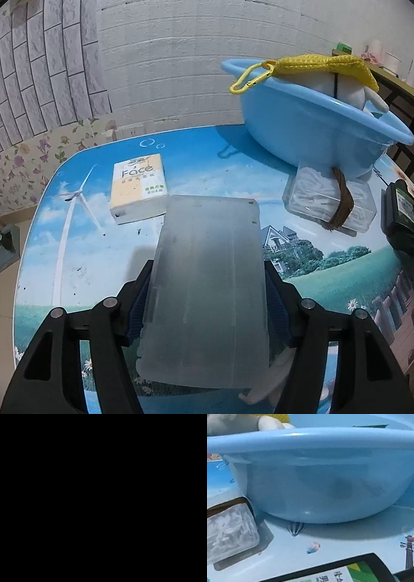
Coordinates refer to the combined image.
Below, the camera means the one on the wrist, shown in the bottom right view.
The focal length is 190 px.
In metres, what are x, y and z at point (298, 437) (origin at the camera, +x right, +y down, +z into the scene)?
(-0.005, -0.026, 0.080)

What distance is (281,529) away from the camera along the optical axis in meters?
0.169

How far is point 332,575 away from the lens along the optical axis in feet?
0.326

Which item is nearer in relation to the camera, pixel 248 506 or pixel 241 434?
pixel 241 434

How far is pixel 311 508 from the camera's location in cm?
13.9

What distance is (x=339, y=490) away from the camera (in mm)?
124

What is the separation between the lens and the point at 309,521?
15.6cm

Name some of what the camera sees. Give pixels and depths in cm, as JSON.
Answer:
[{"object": "blue basin", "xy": [324, 467], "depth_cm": 10.9}]

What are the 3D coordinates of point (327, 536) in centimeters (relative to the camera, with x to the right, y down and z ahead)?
(1.4, 3.2, 15.7)

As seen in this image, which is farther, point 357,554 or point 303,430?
point 357,554

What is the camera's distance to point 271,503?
148 mm

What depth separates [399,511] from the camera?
0.180m

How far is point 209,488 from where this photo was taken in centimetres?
26.4

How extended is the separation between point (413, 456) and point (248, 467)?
10.8 centimetres

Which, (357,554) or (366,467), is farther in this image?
(357,554)

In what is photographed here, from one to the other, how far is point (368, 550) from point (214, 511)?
0.434ft

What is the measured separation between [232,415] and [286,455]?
0.056 meters

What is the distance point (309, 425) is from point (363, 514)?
0.195 metres
